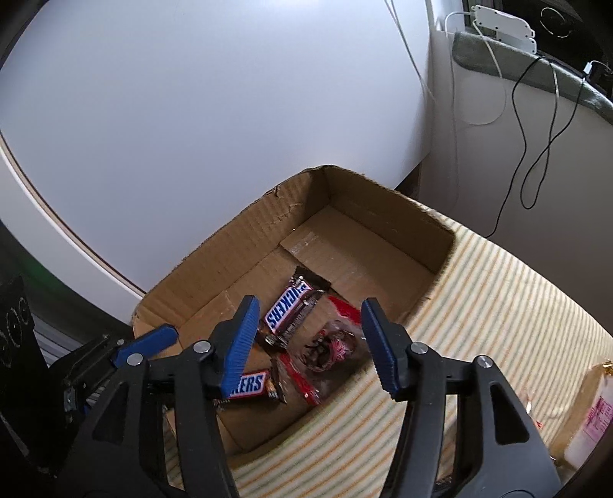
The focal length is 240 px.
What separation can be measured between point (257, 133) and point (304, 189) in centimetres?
7.9

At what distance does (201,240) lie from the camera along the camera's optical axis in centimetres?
21.8

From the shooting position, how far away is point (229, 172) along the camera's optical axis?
0.21m

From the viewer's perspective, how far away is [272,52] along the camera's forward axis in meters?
0.17

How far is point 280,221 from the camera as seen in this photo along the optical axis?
0.25 meters

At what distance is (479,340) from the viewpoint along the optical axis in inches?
5.99

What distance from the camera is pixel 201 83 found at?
0.469 feet

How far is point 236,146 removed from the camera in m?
0.20

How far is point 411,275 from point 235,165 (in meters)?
0.20

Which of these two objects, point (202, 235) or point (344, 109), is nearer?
point (202, 235)

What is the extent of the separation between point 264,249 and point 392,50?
352mm

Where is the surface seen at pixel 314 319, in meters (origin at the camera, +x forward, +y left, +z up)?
(0.203, -0.007, -0.069)

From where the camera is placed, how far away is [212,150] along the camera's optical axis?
7.22 inches

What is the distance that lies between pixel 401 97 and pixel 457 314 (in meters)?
0.35

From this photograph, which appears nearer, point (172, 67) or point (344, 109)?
point (172, 67)

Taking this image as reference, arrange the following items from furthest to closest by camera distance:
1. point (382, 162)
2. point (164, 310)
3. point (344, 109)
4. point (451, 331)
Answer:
point (382, 162) > point (344, 109) > point (164, 310) > point (451, 331)

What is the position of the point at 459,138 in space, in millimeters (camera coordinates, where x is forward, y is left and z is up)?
(416, -345, 237)
